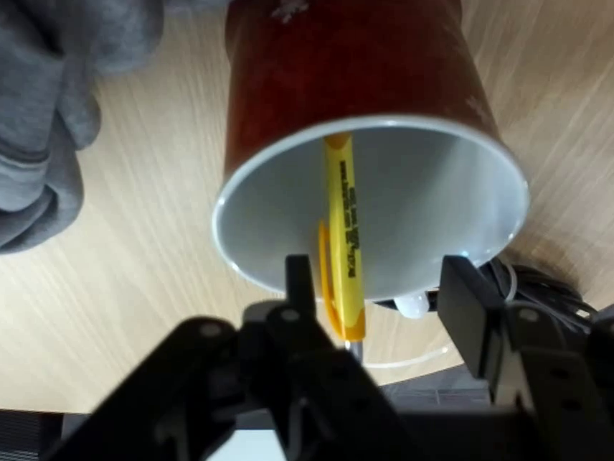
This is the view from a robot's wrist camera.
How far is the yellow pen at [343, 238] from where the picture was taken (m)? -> 0.181 m.
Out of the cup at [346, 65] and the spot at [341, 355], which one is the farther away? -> The cup at [346, 65].
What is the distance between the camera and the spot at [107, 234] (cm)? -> 31.9 cm.
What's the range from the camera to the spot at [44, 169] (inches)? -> 7.1 in.
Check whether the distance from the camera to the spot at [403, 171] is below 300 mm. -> Yes.
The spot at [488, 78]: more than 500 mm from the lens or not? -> No.
